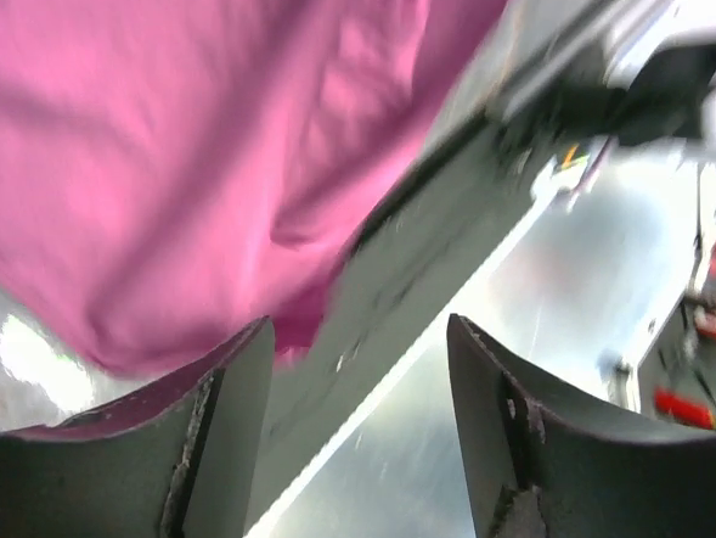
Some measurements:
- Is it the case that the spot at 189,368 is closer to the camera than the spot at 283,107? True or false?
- True
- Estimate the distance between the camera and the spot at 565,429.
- Around 66 mm.
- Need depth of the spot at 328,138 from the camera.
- 326 mm, roughly.
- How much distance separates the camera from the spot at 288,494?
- 376 mm.
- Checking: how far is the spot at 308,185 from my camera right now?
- The depth is 324 mm.
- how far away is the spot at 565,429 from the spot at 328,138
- 287 mm or so.
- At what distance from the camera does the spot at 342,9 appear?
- About 309 mm.
